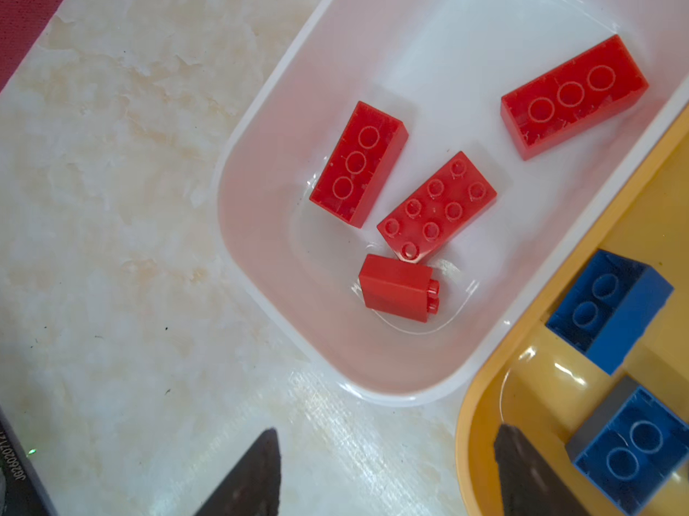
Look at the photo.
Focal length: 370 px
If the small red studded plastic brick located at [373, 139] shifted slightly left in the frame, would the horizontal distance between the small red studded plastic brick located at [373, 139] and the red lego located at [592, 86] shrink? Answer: No.
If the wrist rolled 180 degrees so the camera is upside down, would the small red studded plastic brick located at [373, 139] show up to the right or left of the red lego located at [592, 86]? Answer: Right.
